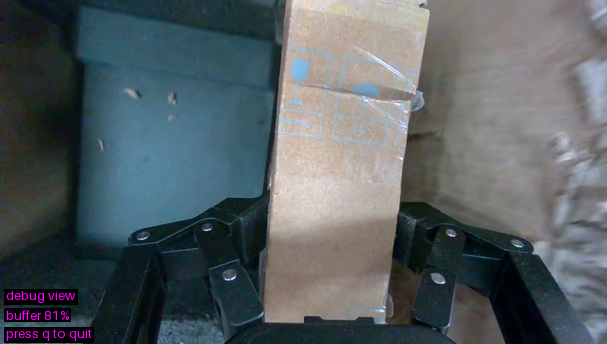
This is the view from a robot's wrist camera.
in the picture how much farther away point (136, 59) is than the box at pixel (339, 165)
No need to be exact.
16 cm.

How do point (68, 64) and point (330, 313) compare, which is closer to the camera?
Point (330, 313).

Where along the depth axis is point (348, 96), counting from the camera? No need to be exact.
12 cm.

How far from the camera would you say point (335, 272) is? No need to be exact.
13 cm.

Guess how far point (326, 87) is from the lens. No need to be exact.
12 cm.

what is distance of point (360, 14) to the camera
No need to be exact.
11 cm.

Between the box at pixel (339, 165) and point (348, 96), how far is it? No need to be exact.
3 cm.

